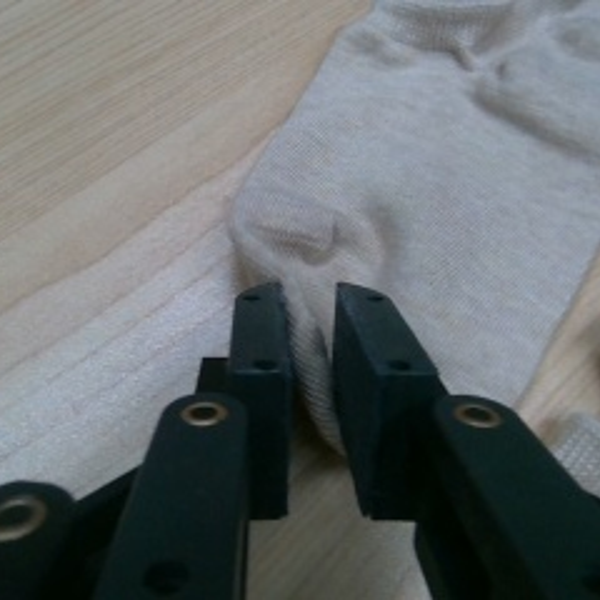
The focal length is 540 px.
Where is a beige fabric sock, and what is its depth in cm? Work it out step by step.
Position in the image: (436, 191)
Endpoints: (295, 112), (584, 272)
Size in pixels = sqrt((584 - 295)^2 + (272 - 112)^2) = 330 px
True size: about 7.9 cm
Depth = focal length * true size / size in pixels = 540 * 7.9 / 330 = 12.9 cm
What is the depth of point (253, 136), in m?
0.143
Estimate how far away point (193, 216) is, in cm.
13.2
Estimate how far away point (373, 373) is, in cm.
7.3
